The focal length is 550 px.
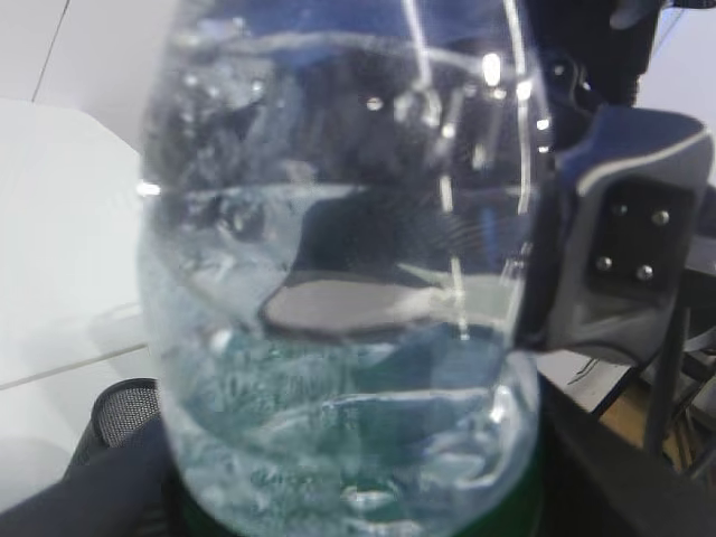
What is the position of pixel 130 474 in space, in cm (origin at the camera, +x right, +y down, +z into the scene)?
(-3.1, 3.1, 7.6)

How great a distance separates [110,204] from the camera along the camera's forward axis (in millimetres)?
811

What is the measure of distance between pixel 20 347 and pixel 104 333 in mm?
82

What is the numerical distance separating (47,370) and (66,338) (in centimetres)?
5.1

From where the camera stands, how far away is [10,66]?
0.898 meters

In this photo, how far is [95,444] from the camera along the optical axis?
0.336 metres

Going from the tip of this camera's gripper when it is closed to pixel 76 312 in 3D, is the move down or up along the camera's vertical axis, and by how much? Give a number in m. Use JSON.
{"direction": "down", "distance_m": 0.033}

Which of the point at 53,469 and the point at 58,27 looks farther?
the point at 58,27

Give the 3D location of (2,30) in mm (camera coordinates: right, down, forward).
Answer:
(-550, -339, 854)

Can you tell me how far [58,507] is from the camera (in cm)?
6.8

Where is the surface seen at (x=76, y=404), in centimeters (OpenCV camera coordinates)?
(-24.2, 13.2, 47.6)

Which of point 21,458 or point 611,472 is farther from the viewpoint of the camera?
point 21,458

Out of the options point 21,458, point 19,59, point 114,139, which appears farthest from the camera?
point 114,139

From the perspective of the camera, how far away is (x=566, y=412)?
90 millimetres

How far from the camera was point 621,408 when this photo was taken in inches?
117.83

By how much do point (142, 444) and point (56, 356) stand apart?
0.498 metres

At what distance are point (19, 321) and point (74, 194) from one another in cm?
30.8

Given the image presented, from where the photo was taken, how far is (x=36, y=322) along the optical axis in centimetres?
53.5

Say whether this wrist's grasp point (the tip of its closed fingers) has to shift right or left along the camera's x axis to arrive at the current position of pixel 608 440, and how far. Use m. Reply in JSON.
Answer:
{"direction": "right", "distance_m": 0.035}

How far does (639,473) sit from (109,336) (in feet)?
1.902

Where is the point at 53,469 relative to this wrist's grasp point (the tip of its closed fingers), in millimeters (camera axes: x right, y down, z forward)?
(-231, 132, 294)

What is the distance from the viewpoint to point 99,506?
2.67 inches

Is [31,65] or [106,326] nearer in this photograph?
[106,326]

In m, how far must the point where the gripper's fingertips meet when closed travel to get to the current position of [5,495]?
0.382

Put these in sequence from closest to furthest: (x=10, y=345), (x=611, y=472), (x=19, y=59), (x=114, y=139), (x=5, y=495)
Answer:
(x=611, y=472), (x=5, y=495), (x=10, y=345), (x=19, y=59), (x=114, y=139)

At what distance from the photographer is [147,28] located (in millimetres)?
1036
